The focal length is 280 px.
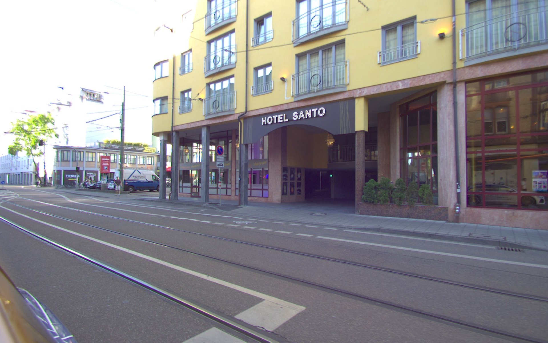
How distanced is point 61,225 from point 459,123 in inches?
556

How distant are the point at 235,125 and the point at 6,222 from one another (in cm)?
1193

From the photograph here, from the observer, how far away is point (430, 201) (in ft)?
34.7

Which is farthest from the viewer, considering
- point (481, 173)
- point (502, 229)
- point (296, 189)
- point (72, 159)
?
point (72, 159)

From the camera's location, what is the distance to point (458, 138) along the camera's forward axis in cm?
989

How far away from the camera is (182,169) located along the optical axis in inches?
977

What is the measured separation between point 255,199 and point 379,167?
8.32 metres

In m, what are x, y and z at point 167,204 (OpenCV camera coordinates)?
(-7.25, 2.32, 20.22)

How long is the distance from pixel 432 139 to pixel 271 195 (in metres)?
10.1

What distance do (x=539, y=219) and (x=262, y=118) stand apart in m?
11.8

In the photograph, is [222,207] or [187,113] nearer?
[222,207]

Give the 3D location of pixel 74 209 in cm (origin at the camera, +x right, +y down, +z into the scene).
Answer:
(-1052, 206, 1530)

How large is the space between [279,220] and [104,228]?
6.30 m

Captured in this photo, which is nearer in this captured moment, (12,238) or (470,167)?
(12,238)

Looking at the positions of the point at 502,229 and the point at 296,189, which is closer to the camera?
the point at 502,229

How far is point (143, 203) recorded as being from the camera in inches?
870

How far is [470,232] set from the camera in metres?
8.41

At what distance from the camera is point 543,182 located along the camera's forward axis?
15187mm

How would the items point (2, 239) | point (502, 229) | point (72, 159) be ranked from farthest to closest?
point (72, 159), point (502, 229), point (2, 239)

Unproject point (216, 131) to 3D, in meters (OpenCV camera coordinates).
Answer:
(-3.92, -2.78, 20.82)

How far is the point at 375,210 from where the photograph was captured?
1162 centimetres

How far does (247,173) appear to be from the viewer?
54.5ft

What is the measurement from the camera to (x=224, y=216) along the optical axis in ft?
44.3
